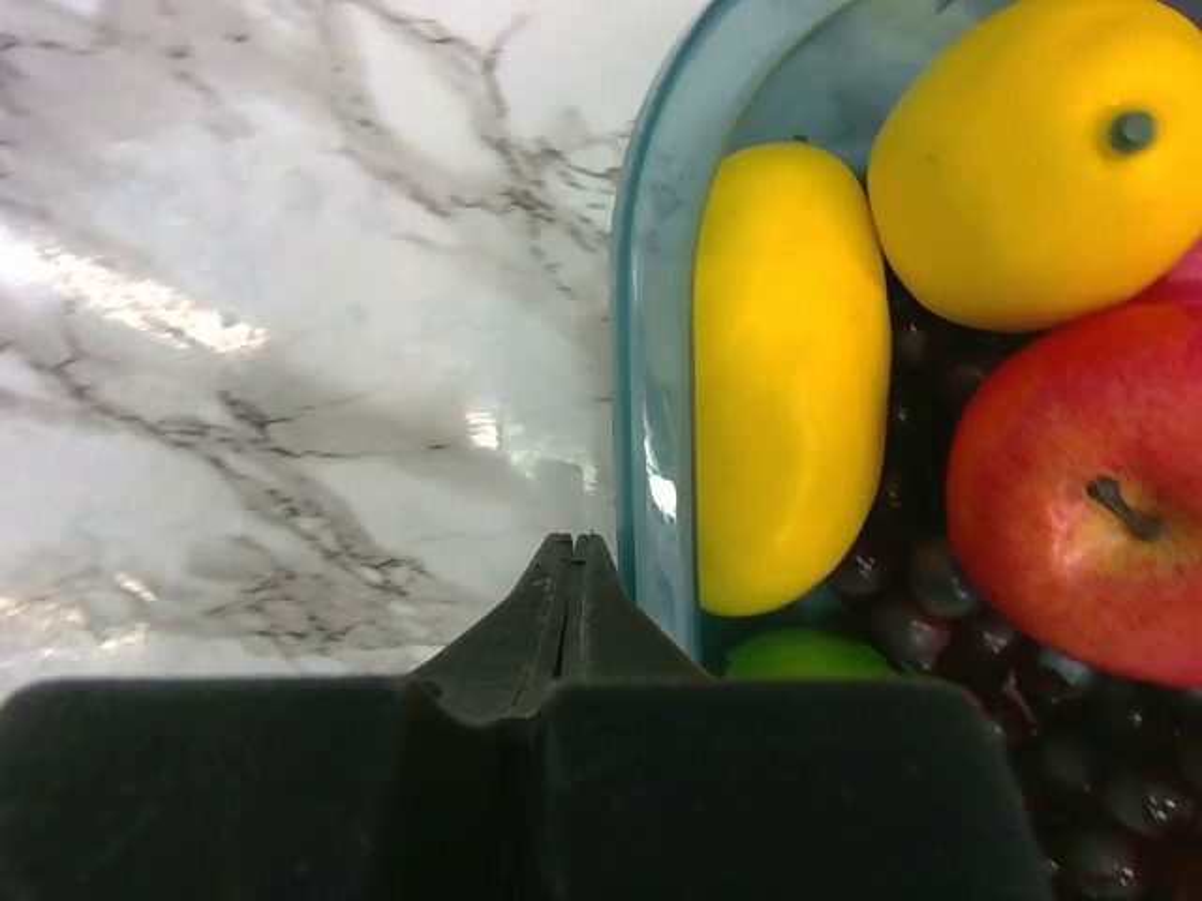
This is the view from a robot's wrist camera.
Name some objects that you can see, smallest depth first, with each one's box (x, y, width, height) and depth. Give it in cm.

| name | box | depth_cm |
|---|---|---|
| yellow lemon | [868, 0, 334, 330] | 14.0 |
| red apple | [947, 282, 255, 405] | 14.7 |
| clear plastic container | [612, 0, 393, 661] | 14.8 |
| yellow lemon | [693, 143, 197, 473] | 15.9 |
| dark grape | [1101, 770, 93, 69] | 16.5 |
| dark grape | [1087, 678, 85, 73] | 17.0 |
| dark grape | [1031, 728, 70, 79] | 17.3 |
| dark grape | [1016, 646, 85, 69] | 17.4 |
| dark grape | [941, 606, 83, 77] | 17.7 |
| dark grape | [933, 342, 72, 71] | 17.7 |
| dark grape | [909, 537, 73, 81] | 17.8 |
| dark grape | [890, 289, 58, 83] | 18.1 |
| dark grape | [886, 379, 46, 71] | 18.1 |
| dark grape | [871, 597, 81, 75] | 18.2 |
| dark grape | [826, 524, 72, 73] | 18.6 |

